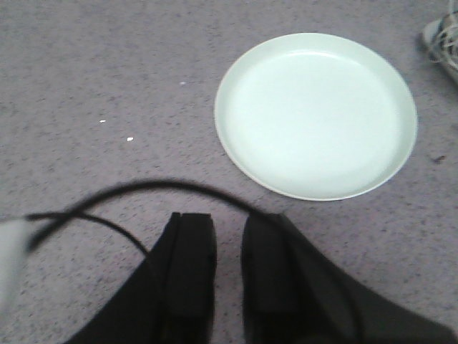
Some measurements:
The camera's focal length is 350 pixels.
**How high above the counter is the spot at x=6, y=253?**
19.6 cm

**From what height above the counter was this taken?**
30.3 cm

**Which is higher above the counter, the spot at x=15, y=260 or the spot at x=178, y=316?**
The spot at x=178, y=316

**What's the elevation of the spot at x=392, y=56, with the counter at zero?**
0.0 cm

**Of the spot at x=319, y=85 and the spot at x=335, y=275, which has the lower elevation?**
The spot at x=319, y=85

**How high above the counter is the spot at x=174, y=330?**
22.8 cm

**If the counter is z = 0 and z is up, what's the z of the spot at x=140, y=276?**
22.2 cm

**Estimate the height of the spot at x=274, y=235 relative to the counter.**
20.1 cm

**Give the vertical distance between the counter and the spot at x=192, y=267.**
21.8 cm

